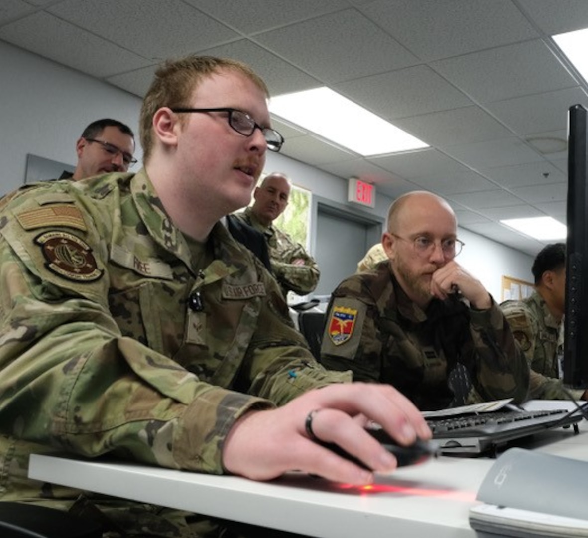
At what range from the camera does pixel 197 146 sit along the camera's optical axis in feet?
3.58

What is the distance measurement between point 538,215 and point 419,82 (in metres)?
3.98

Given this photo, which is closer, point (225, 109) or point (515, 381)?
point (225, 109)

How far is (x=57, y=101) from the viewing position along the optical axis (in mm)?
3543

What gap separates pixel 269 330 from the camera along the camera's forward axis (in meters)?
1.12

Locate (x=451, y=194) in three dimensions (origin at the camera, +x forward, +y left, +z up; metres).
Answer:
(6.27, -1.53, 0.73)

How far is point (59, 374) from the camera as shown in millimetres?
624

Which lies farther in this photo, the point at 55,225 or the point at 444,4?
the point at 444,4

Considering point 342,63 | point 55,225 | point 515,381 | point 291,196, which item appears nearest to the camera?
point 55,225

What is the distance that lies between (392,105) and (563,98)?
1.00 metres

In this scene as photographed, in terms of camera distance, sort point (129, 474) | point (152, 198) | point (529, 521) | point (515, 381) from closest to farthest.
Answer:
point (529, 521), point (129, 474), point (152, 198), point (515, 381)

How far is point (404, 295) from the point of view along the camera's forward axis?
70.3 inches

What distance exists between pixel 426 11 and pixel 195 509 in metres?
2.78

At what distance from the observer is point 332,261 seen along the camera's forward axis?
5914mm

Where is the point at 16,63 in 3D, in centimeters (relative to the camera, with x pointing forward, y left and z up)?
(334, 143, 106)

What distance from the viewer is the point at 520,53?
10.7ft

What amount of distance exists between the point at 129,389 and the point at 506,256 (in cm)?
893

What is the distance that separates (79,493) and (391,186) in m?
5.48

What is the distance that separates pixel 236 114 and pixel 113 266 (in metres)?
0.34

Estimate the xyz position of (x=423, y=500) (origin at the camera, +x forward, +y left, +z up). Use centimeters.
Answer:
(49, -10, -18)

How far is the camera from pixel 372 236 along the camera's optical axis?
20.8ft

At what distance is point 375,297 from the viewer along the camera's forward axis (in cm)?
174

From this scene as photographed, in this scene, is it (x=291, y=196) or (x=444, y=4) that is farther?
(x=291, y=196)
